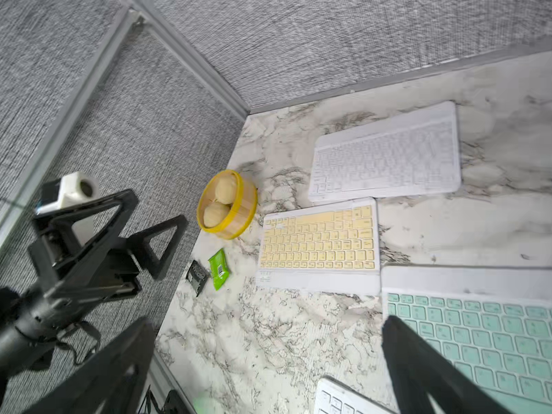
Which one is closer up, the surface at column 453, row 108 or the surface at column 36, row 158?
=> the surface at column 453, row 108
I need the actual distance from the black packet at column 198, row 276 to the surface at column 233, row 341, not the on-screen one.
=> approx. 20.7 cm
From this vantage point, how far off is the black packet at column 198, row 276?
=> approx. 62.7 cm
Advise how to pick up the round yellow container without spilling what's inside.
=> Grip it by its sides and keep it level as you lift.
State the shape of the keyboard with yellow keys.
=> It is a flat rectangle.
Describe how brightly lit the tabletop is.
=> The tabletop is brightly and fairly evenly lit.
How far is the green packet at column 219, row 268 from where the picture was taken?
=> approx. 58.2 cm
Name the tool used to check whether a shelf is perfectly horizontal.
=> A spirit level
